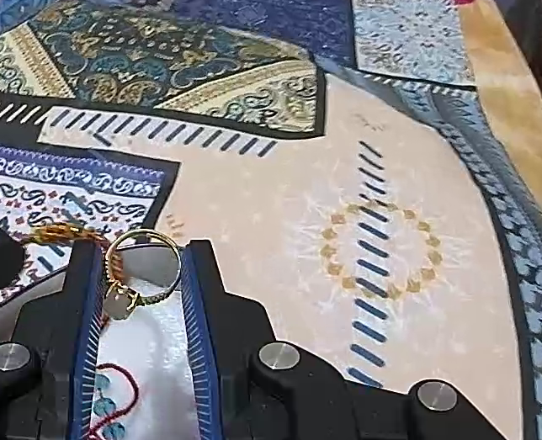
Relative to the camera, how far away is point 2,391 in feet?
0.216

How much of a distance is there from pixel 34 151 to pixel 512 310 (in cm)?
26.0

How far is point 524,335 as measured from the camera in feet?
0.646

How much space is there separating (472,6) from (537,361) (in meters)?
0.473

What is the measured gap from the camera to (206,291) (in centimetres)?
10.0

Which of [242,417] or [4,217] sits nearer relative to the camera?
[242,417]

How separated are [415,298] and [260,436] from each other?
15.1cm

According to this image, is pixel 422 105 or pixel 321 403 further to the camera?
pixel 422 105

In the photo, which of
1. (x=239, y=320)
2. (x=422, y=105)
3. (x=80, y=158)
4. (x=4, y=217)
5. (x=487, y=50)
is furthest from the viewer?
(x=487, y=50)

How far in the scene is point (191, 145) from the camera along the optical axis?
0.278 m

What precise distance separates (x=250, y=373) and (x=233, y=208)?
17.4 cm

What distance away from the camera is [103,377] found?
0.557 feet

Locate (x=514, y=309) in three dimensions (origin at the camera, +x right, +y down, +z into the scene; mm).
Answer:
(107, 41, 206)

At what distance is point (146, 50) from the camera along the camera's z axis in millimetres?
318

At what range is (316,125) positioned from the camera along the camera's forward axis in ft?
0.959

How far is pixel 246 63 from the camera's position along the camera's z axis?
325 mm

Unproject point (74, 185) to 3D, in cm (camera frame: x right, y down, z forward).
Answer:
(-10.2, -1.7, 25.9)

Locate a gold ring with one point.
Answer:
(140, 267)
